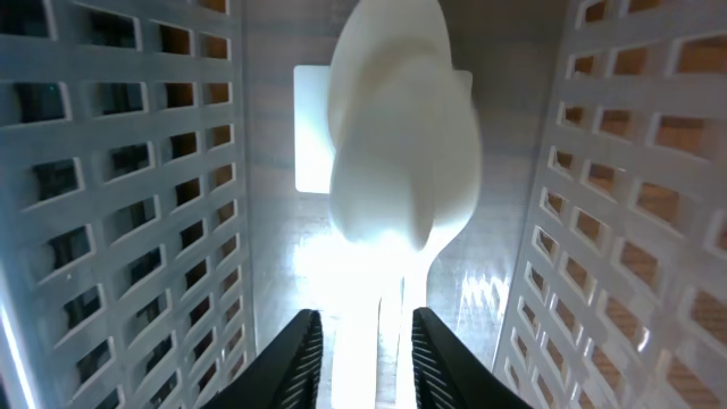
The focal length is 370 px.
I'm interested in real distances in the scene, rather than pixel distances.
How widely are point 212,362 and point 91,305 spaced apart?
64 millimetres

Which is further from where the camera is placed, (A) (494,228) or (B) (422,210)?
(A) (494,228)

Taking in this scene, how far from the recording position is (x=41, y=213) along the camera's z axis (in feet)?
0.208

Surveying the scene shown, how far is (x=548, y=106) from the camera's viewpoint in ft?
0.394

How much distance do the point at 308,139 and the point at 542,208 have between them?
0.274 feet

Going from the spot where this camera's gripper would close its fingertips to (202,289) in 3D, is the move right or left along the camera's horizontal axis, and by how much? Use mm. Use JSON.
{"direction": "left", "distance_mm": 51}

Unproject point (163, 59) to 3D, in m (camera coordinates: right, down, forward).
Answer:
(-0.049, -0.036, 0.091)

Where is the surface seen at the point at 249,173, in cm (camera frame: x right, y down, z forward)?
(-4.1, -1.1, 13.5)

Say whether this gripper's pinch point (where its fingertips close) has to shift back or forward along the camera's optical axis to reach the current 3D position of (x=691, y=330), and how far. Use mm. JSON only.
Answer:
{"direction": "back", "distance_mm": 32}

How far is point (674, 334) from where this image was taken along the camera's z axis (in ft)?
0.219

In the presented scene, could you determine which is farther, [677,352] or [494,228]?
[494,228]

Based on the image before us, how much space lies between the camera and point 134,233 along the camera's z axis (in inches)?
3.39

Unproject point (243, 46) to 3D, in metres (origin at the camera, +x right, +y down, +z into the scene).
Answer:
(-0.039, -0.052, 0.123)

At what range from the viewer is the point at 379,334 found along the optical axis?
6.06 inches

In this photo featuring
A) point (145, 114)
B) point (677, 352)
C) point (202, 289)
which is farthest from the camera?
point (202, 289)

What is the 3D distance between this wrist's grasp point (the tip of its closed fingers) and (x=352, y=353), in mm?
70

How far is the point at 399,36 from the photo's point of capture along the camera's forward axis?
10.0 centimetres

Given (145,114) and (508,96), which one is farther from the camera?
(508,96)

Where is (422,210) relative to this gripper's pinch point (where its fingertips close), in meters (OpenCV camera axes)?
(0.017, -0.033, 0.004)

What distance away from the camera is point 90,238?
7.4 cm

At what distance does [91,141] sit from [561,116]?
0.125 meters

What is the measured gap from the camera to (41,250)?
0.064m

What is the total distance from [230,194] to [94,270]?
0.187ft

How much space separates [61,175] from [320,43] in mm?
84

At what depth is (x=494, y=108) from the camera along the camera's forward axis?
12.2 cm

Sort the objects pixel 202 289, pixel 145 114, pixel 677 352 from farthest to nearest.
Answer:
pixel 202 289 → pixel 145 114 → pixel 677 352

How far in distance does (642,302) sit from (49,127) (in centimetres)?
11.7
